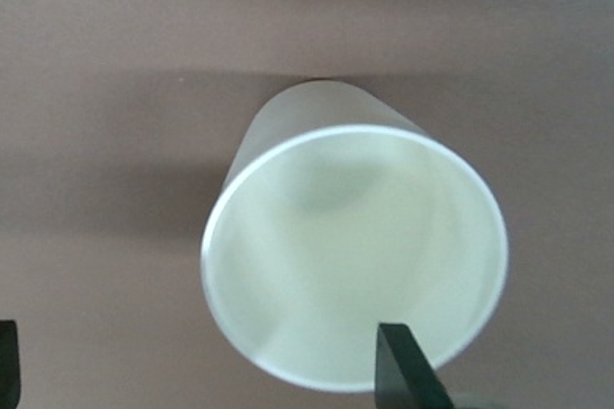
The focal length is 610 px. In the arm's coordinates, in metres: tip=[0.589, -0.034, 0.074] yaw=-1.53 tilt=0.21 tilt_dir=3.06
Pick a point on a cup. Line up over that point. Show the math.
Cup: pixel (350, 224)
Spot straight below the gripper: (213, 226)
Offset right in the picture ≈ 0.051 m
Offset up in the picture ≈ 0.005 m
Picture right, in the arm's axes = (cos(yaw), sin(yaw)) = (cos(-1.53), sin(-1.53)) = (0.041, -0.999)
Picture up, in the arm's axes = (-sin(yaw), cos(yaw)) = (0.999, 0.041)
Move = offset right · picture right + offset up · picture up = 0.051 · (0.041, -0.999) + 0.005 · (0.999, 0.041) = (0.007, -0.051) m
Goal = tip + move = (0.589, -0.034) + (0.007, -0.051) = (0.596, -0.085) m
Distance to move = √(0.007² + (-0.051)²) = 0.051 m
Lined up before moving (within 0.02 m)? 0.051 ≥ 0.02, so no
